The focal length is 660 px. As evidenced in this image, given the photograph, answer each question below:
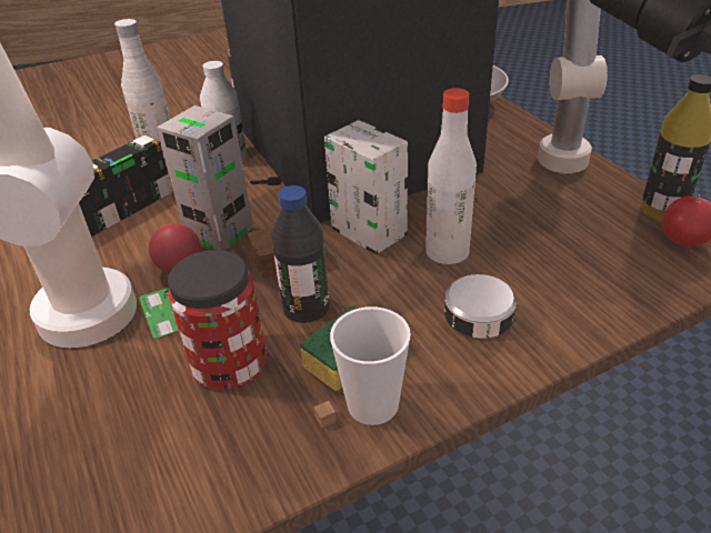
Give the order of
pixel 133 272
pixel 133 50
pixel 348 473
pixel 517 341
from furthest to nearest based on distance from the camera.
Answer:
pixel 133 50 → pixel 133 272 → pixel 517 341 → pixel 348 473

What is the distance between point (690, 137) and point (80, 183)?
0.756 meters

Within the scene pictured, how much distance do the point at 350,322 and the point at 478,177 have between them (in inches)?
18.88

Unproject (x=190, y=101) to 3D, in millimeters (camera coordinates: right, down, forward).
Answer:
(-322, -323, 1316)

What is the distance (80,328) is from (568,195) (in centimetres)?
70.6

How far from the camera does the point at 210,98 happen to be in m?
1.041

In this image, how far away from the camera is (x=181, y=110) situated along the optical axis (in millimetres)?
1286

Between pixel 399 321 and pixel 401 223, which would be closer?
pixel 399 321

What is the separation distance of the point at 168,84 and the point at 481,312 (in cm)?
92.0

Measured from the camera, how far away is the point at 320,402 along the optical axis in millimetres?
715

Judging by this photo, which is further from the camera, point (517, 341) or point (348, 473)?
point (517, 341)

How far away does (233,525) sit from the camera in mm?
609

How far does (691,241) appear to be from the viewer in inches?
34.09

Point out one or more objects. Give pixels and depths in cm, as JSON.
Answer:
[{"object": "bottle", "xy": [140, 84], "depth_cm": 102.7}, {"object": "cube", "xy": [324, 414], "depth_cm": 68.1}]

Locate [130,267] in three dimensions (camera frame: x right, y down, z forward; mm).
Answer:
(-305, 1, 915)

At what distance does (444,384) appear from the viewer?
2.381 feet

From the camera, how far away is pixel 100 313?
791mm

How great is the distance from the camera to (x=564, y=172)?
3.441 ft
